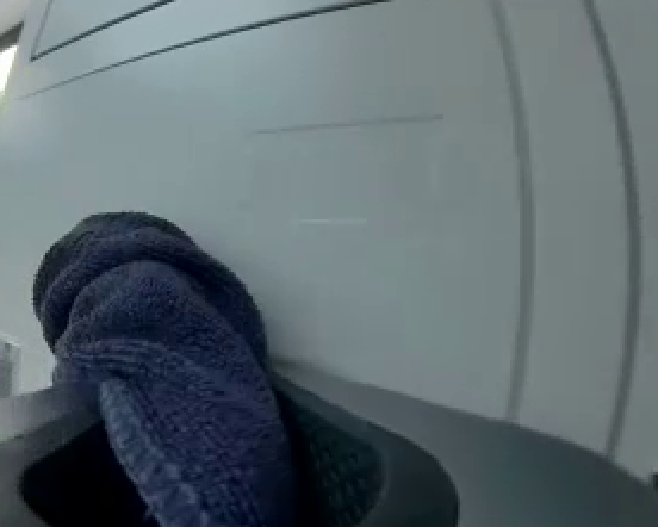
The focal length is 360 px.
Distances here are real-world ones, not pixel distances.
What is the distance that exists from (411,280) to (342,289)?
20mm

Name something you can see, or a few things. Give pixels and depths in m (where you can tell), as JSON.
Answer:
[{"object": "cloth", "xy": [168, 392]}, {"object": "door", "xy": [406, 189], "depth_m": 0.106}]

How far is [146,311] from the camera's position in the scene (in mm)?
79

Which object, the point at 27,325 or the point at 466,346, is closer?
the point at 466,346

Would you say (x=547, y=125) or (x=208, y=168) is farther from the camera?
(x=208, y=168)

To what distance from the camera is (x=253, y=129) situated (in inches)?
4.63

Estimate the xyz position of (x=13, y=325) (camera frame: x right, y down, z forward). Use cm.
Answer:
(-16.0, 4.1, 14.3)

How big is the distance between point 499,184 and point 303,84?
0.069 metres

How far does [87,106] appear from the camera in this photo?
13.9 cm

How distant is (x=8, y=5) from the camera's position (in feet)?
3.605

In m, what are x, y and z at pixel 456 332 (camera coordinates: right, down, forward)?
(0.035, 0.019, 0.102)

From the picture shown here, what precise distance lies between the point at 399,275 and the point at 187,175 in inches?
3.21

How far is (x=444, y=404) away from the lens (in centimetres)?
10.2

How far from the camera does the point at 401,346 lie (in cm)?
10.5

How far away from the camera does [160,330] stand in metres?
0.078

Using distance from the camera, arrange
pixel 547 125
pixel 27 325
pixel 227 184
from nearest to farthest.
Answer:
pixel 547 125, pixel 227 184, pixel 27 325

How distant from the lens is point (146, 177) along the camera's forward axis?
0.417 ft

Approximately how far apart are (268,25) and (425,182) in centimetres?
8.4
